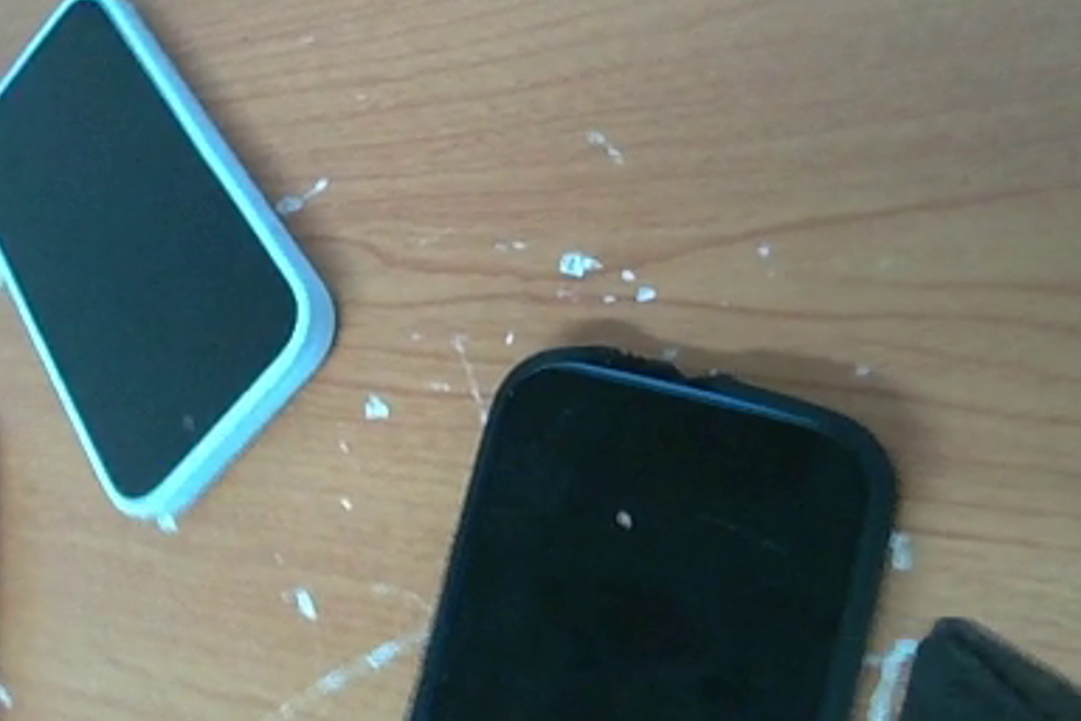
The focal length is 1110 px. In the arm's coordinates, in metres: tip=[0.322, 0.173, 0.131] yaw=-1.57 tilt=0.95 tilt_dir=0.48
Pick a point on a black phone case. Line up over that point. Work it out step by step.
Black phone case: pixel (665, 378)
Where the gripper would land: (778, 644)
Offset right in the image ≈ -0.015 m
Offset up in the image ≈ 0.046 m
Image right, in the arm's axes = (cos(yaw), sin(yaw)) = (cos(-1.57), sin(-1.57)) = (0.001, -1.000)
Image up, in the arm's axes = (-sin(yaw), cos(yaw)) = (1.000, 0.001)
Move = offset right × image right + offset up × image up = -0.015 × (0.001, -1.000) + 0.046 × (1.000, 0.001) = (0.046, 0.015) m
Target = tip + move = (0.322, 0.173) + (0.046, 0.015) = (0.368, 0.188) m
Length of the move = √(0.046² + 0.015²) = 0.048 m
Already lined up (within 0.02 m)? 0.048 ≥ 0.02, so no
